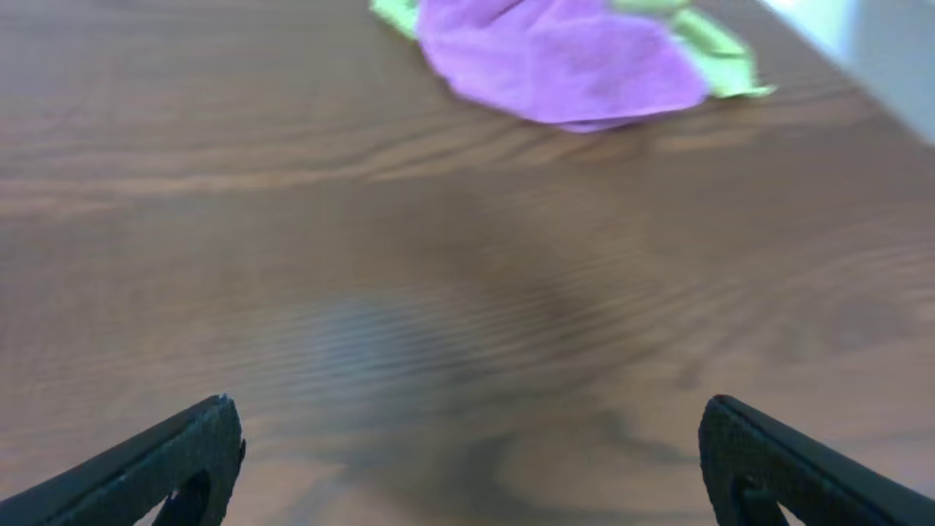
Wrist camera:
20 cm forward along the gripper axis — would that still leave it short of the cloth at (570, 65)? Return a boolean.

True

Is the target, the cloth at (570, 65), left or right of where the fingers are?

Right.

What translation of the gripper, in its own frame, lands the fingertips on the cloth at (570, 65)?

7.8 cm to the right, then 5.8 cm up, then 31.0 cm forward.

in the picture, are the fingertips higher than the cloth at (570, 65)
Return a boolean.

False.

